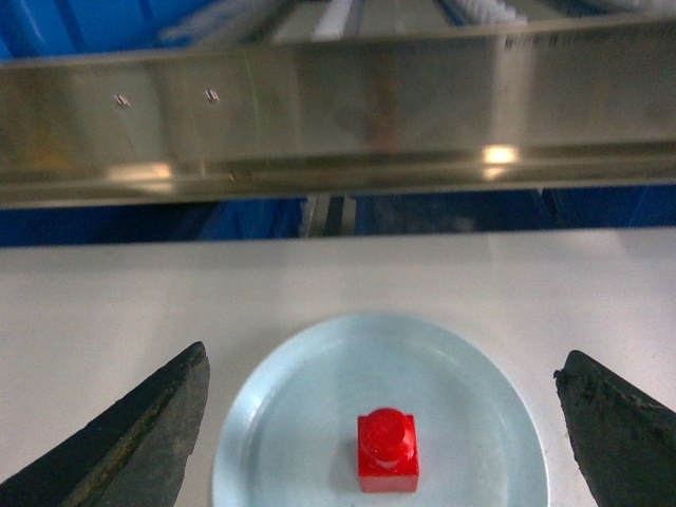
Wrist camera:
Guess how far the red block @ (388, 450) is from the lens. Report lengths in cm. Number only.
19.7

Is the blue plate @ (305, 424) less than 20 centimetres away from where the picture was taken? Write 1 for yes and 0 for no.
0

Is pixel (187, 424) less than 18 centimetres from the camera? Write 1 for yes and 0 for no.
1

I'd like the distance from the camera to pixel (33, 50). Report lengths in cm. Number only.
25.4

